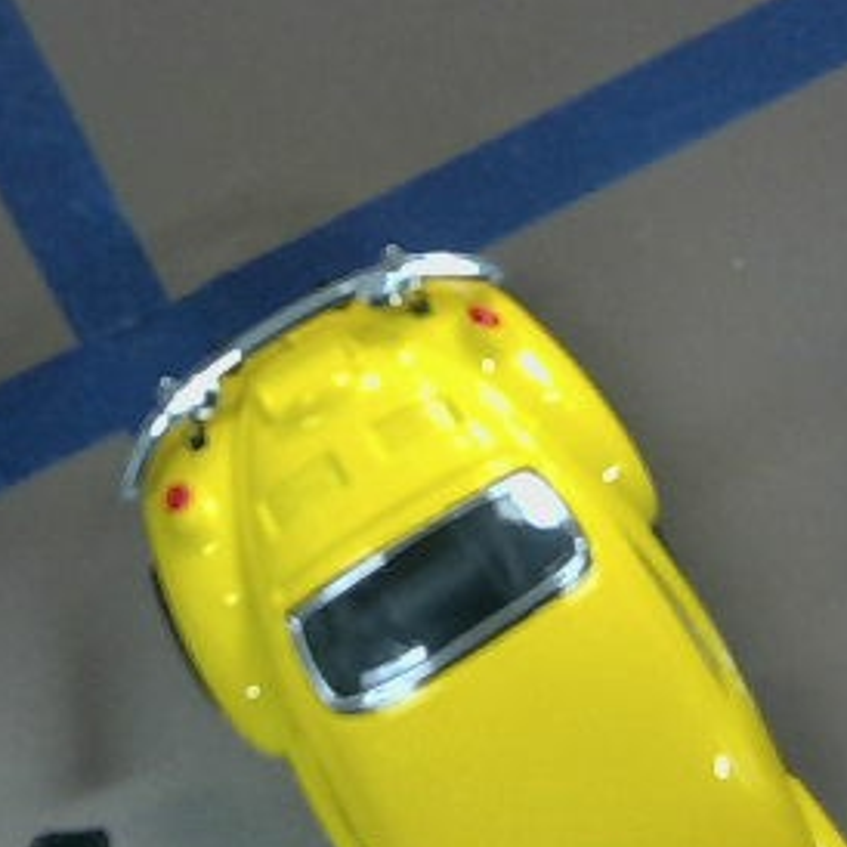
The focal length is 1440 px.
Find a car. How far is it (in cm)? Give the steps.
Position in the image: (418, 582)
Opposite edges: (326, 827), (708, 618)
Size in the image = √((708 − 326)² + (827 − 618)²) = 435 px
Real size ≈ 4.0 cm
Distance from the camera = focal length × real size / size in the image = 1440 × 4.0 / 435 = 13.2 cm
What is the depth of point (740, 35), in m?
0.15
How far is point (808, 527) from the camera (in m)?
0.16
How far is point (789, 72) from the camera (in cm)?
15.1
